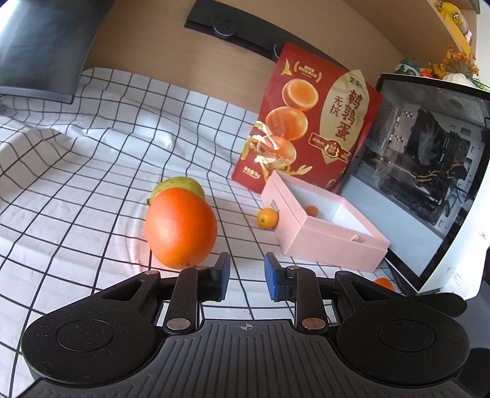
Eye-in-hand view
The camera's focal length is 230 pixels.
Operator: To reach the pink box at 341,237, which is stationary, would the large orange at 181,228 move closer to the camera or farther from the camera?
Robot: farther
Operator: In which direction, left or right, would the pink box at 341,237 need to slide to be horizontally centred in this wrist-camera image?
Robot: left
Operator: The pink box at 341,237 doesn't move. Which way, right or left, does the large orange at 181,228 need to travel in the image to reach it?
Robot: right
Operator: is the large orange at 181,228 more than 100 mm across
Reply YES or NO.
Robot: NO
